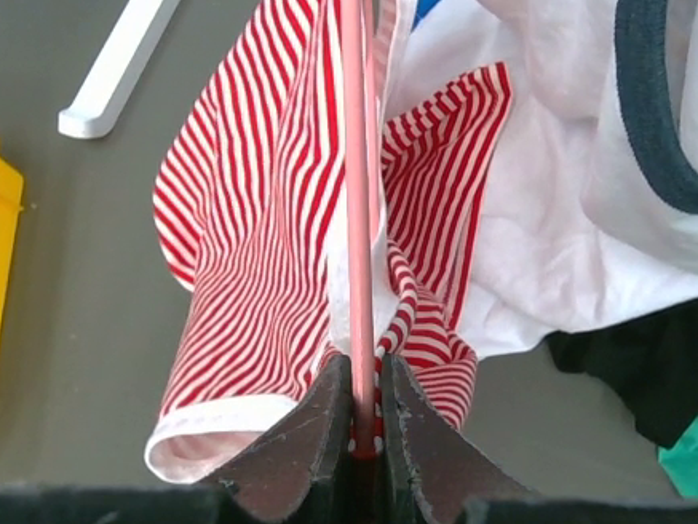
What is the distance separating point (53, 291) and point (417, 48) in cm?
32.2

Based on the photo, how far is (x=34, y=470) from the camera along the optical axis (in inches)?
17.28

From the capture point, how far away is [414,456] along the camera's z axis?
85 mm

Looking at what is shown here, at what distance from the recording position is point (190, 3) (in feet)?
1.80

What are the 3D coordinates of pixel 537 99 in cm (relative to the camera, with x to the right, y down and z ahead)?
(11.1, -9.6, 36.6)

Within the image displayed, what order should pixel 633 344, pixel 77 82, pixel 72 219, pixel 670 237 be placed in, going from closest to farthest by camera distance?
pixel 670 237
pixel 633 344
pixel 72 219
pixel 77 82

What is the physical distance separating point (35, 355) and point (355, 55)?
0.42 m

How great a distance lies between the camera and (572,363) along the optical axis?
14.58 inches

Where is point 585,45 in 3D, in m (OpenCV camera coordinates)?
(0.090, -0.082, 0.235)

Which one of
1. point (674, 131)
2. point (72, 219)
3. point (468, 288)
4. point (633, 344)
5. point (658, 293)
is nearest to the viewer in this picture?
point (674, 131)

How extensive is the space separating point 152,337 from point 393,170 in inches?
8.21

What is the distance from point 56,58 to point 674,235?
0.53m

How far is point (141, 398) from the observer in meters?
0.44

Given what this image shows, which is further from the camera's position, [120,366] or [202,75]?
[202,75]

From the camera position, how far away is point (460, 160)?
15.20 inches

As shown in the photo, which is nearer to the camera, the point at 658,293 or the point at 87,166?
the point at 658,293

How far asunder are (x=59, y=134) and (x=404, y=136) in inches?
11.82

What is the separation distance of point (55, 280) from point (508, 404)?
1.136 feet

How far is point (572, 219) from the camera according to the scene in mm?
354

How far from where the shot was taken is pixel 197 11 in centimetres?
54.5

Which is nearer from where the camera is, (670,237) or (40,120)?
(670,237)

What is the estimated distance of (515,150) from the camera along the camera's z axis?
375mm

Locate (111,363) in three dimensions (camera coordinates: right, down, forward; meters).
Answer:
(-0.170, 0.073, 0.454)
